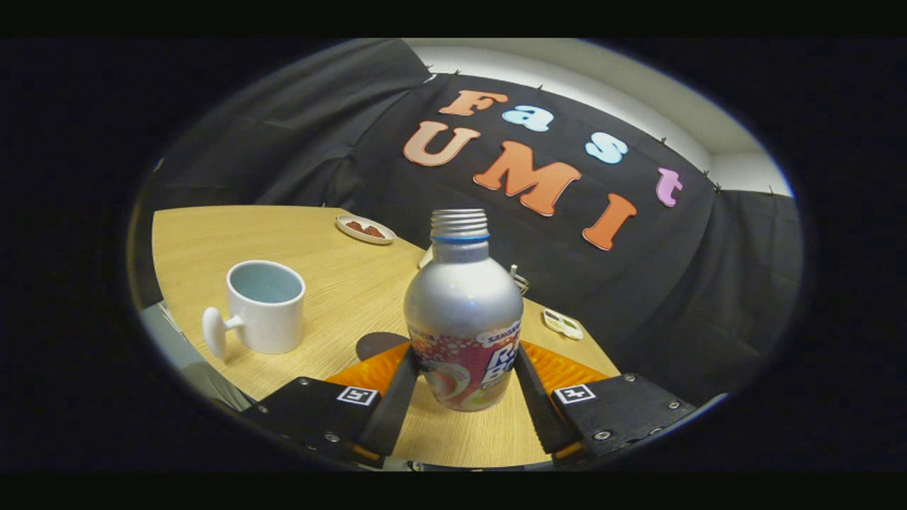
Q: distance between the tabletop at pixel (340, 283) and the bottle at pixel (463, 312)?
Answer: 0.367 meters.
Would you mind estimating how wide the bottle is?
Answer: 0.062 meters.
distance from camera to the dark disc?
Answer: 0.278 meters.
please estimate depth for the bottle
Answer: 0.101 meters.
